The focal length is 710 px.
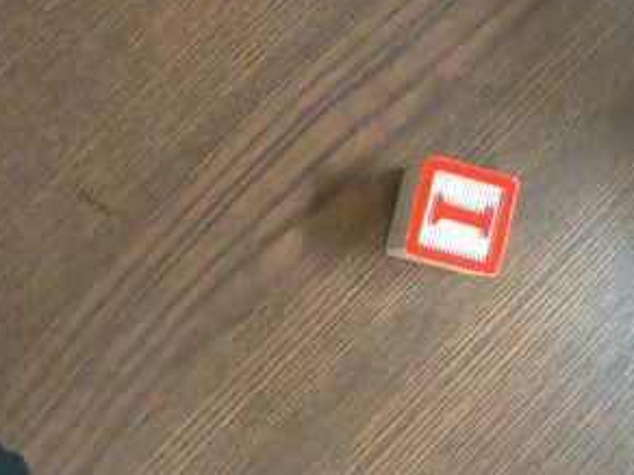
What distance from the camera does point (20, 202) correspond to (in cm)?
22.8

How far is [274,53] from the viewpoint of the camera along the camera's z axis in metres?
0.235

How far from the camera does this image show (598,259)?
240mm

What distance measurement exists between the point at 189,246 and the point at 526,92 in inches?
4.95

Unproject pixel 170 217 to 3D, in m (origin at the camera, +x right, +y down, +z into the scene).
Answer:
(-0.046, -0.006, 0.231)

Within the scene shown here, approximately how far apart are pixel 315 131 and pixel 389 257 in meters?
0.048

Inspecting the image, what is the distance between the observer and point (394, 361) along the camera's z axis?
0.768 ft

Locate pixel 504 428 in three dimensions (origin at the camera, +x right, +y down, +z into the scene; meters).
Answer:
(0.064, 0.065, 0.236)

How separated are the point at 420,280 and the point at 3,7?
0.160 meters

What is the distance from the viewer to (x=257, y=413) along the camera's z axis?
231 millimetres

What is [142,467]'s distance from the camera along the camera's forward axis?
0.227m

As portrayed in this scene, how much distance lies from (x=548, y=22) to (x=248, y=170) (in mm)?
117

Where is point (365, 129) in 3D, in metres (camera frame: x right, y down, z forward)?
(0.017, -0.036, 0.236)

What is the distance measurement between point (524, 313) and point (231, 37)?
0.135 metres

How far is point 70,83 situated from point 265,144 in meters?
0.064

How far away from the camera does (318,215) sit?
0.234 metres

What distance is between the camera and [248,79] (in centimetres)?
23.4

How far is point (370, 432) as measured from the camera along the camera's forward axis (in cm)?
23.3
